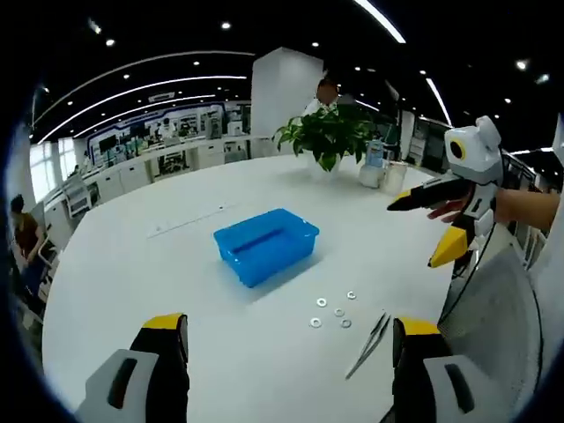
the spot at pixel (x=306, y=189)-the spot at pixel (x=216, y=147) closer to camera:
the spot at pixel (x=306, y=189)
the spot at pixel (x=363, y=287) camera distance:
11.9 inches
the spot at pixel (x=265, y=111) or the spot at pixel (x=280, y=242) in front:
the spot at pixel (x=280, y=242)
